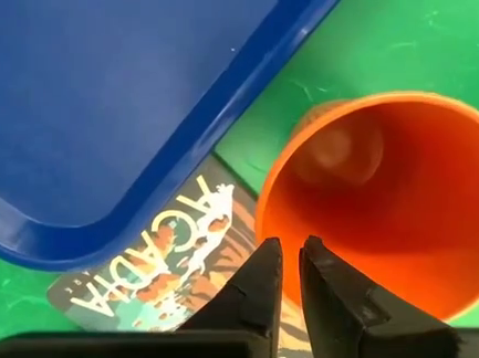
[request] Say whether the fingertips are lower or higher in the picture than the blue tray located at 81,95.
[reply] Lower
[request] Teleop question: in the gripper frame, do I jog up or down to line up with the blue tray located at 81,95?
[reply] Up
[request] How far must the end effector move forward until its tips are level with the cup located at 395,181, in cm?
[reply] 7.6 cm
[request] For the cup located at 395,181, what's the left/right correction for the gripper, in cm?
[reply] Right by 5.6 cm
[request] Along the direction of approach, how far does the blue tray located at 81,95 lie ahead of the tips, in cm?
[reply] 11.2 cm
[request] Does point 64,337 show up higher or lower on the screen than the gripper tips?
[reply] Lower
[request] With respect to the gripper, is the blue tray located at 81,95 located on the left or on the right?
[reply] Left
